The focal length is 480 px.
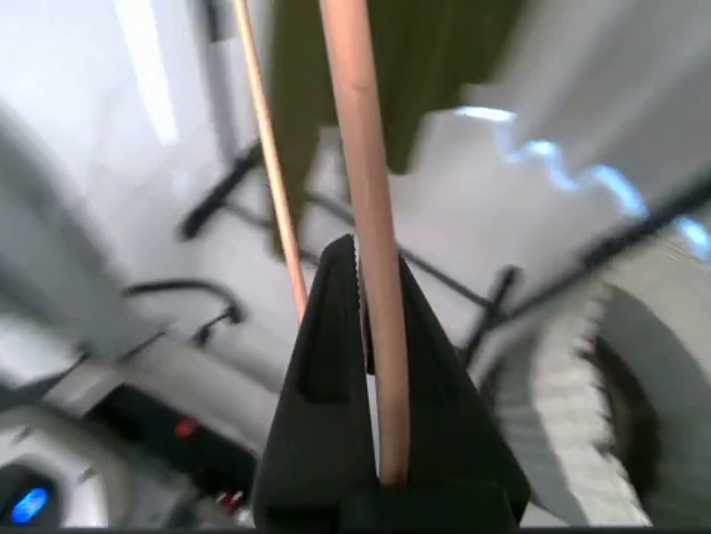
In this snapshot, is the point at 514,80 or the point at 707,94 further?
the point at 514,80

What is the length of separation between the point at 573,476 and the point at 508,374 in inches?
8.90

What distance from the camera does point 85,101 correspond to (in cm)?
122.3

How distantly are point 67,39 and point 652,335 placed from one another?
1.609 m

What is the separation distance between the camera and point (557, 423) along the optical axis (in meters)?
0.785

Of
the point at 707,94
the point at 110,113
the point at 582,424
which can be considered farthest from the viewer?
the point at 110,113

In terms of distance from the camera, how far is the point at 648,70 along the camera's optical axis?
3.478ft

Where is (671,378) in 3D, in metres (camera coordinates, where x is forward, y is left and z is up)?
(0.948, -0.598, -0.212)

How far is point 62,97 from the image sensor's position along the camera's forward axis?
121.7cm

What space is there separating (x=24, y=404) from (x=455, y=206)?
1.071 m

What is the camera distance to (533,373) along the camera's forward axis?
2.780 feet

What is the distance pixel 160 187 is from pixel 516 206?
918mm

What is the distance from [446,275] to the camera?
1195 millimetres

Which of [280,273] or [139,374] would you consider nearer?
[139,374]

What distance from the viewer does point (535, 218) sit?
1.287 metres

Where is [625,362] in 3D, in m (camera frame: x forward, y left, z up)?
(1.027, -0.556, -0.197)

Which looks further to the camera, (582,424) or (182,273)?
(182,273)

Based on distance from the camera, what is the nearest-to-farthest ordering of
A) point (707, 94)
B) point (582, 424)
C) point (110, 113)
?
point (582, 424) → point (707, 94) → point (110, 113)

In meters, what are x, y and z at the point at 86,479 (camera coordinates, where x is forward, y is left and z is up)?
(0.350, 0.206, -0.163)

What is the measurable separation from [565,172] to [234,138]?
2.940ft

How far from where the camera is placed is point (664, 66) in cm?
103.2

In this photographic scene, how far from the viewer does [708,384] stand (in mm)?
875

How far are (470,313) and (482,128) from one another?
53.7 cm
